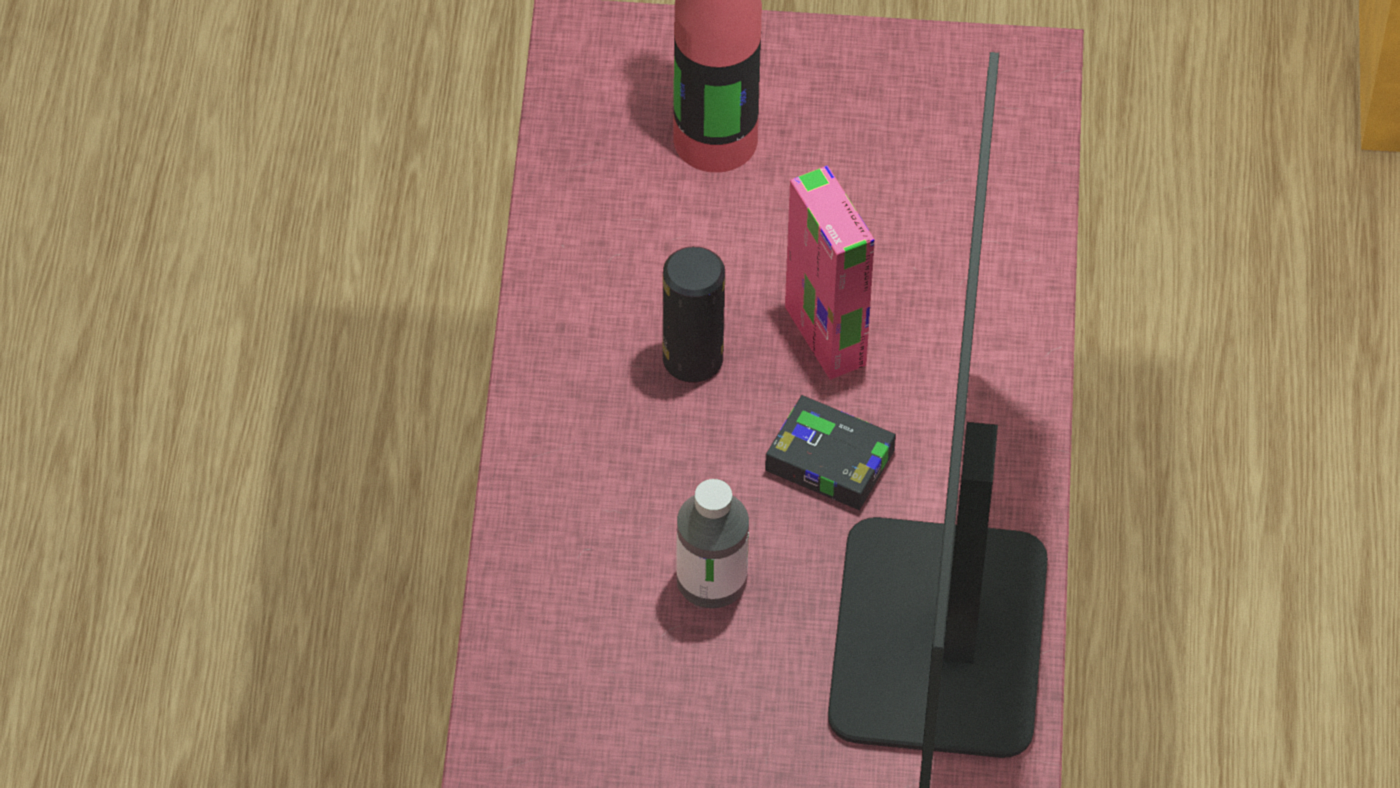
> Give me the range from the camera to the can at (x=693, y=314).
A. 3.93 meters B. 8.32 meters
A
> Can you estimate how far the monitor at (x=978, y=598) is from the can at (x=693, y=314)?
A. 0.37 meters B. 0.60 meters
A
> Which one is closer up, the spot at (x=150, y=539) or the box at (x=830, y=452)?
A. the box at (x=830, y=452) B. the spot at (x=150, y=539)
A
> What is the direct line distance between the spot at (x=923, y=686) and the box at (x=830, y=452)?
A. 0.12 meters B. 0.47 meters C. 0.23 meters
C
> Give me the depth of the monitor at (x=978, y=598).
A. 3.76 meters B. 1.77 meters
A
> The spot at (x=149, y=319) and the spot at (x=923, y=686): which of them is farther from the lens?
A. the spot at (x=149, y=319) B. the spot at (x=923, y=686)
A
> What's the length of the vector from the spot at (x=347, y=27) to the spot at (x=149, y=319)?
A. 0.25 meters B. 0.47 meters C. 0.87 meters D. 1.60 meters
B
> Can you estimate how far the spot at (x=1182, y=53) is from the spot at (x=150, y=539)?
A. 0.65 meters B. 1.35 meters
B
